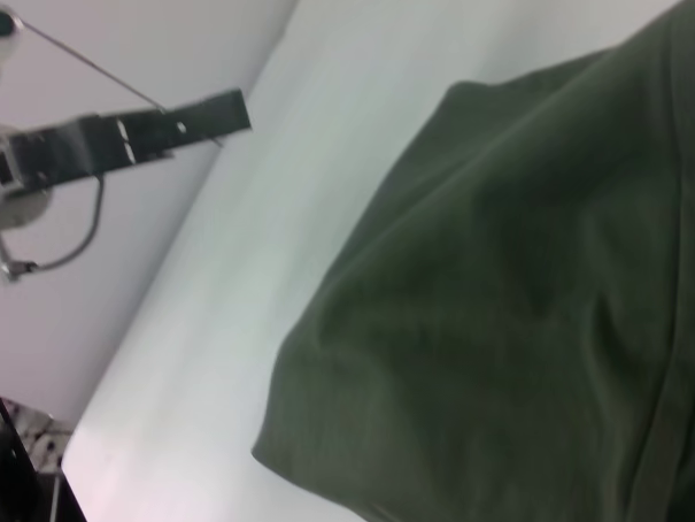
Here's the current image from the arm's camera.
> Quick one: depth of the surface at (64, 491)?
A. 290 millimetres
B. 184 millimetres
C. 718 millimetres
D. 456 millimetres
C
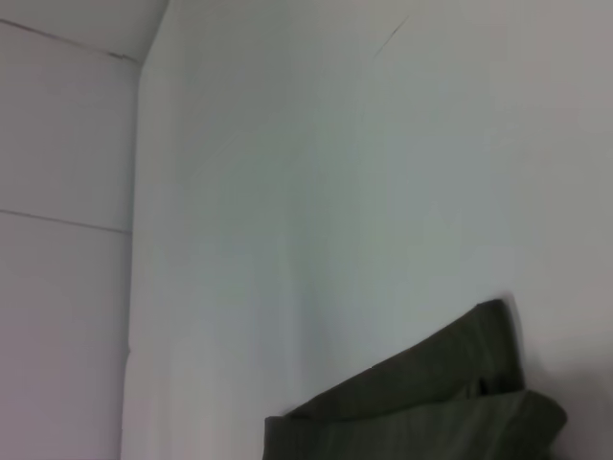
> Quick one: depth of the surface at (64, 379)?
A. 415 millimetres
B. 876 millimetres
B
